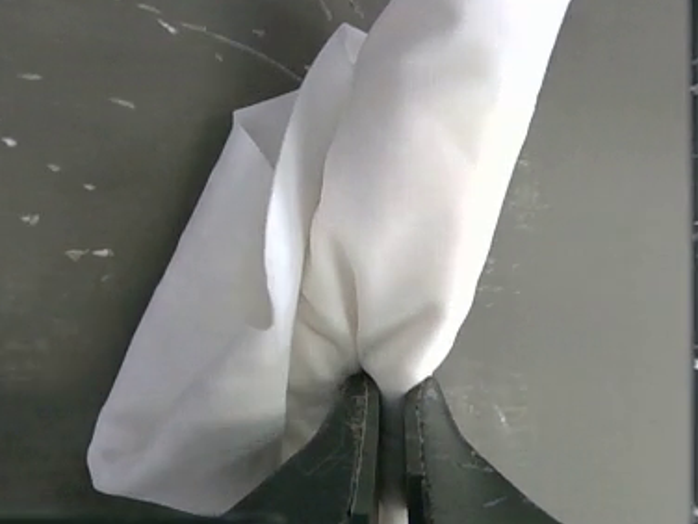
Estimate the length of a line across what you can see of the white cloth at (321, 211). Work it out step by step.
True size ≈ 5.2 cm
Endpoints: (218, 164), (475, 281)
Size in the image = √((475 − 218)² + (281 − 164)²) = 282 px
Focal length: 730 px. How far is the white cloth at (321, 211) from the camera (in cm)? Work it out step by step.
Distance = focal length × true size / size in the image = 730 × 5.2 / 282 = 13.5 cm
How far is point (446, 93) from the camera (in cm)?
11.9
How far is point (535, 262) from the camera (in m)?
0.203
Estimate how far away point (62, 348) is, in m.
0.120
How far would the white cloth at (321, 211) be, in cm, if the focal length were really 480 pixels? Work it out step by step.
Distance = focal length × true size / size in the image = 480 × 5.2 / 282 = 8.9 cm
